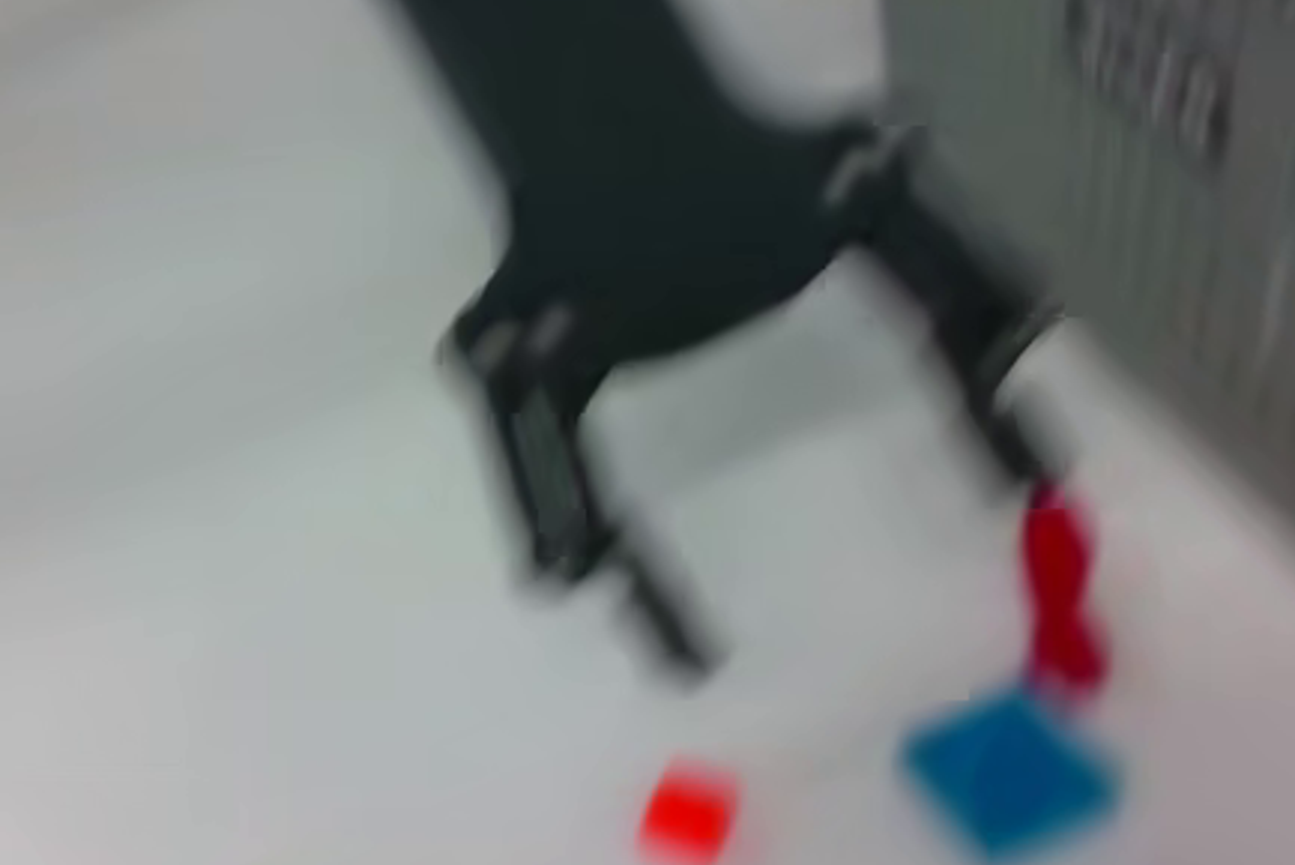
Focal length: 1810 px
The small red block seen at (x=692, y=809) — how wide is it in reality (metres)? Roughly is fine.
Just about 0.02 metres.

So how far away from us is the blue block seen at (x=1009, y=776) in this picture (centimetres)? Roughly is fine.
Close to 37 centimetres.

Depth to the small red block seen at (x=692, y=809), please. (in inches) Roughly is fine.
I'd estimate 15 inches.

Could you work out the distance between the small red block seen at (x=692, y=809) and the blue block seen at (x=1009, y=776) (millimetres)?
I get 65 millimetres.

